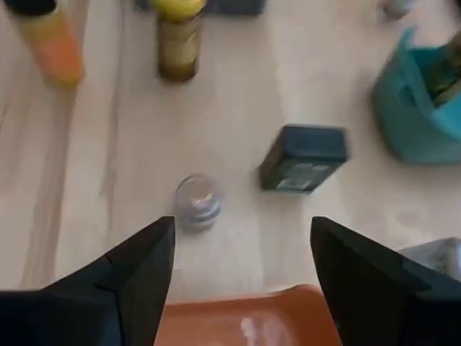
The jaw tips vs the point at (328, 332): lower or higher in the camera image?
The jaw tips are higher in the camera image.

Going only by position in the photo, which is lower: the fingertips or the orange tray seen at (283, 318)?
In the photo, the orange tray seen at (283, 318) appears lower than the fingertips.

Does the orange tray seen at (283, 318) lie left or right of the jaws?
Right, that's it.

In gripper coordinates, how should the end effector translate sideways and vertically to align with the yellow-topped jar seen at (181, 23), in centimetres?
It's 4.1cm to the left and 8.6cm up.

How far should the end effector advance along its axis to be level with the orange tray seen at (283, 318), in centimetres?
11.1cm in the pointing direction.

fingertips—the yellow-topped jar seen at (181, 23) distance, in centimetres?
I estimate 23.7cm.

